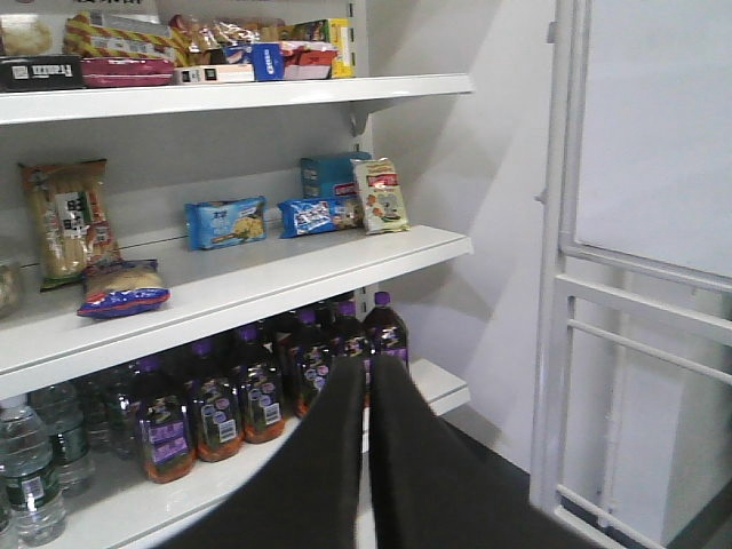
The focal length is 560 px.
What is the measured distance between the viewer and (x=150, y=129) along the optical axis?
3.434 ft

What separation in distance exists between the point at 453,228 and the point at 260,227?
425 mm

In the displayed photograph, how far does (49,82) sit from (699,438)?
3.807 ft

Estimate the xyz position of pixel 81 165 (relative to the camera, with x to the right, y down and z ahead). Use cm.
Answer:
(-49.0, -15.4, 95.0)

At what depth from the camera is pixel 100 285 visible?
810 millimetres

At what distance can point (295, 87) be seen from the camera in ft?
2.61

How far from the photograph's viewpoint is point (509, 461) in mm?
1264

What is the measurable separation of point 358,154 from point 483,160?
29.6 cm

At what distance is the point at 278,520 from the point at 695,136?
828 millimetres

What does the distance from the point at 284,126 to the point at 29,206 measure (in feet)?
1.69

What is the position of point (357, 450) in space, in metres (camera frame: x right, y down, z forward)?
(-0.002, 0.029, 0.084)

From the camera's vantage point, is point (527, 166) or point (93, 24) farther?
point (527, 166)

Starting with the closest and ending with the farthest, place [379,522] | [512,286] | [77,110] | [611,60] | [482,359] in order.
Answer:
1. [379,522]
2. [77,110]
3. [611,60]
4. [512,286]
5. [482,359]

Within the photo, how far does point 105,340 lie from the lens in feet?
2.31

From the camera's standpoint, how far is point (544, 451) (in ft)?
3.12

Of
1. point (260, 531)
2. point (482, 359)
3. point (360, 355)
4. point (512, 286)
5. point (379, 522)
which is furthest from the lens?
point (482, 359)

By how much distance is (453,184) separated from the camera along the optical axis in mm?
1223

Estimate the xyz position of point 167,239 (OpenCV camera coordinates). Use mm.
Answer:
(-401, -34, 1100)

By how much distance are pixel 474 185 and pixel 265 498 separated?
1152 mm

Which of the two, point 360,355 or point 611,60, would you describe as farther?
point 360,355

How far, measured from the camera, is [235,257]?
1.03m

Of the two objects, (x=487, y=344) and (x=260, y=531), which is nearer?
(x=260, y=531)

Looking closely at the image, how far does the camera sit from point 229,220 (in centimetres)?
107.8
